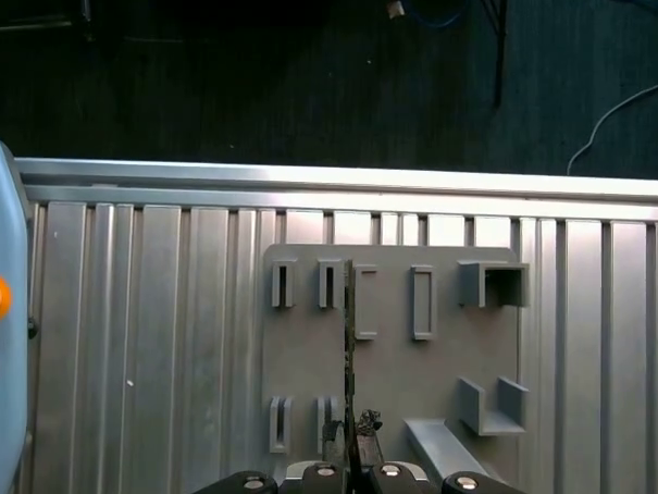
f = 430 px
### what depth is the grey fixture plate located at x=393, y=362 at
About 34.7 centimetres.

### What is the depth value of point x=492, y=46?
About 122.7 centimetres.

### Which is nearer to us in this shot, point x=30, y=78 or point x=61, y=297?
Point x=61, y=297.

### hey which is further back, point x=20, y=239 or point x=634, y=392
Point x=634, y=392.

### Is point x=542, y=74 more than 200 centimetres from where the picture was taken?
Nope.

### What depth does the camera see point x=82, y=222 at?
About 34.9 centimetres.

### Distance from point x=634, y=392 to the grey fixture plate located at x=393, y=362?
About 20.9 centimetres.

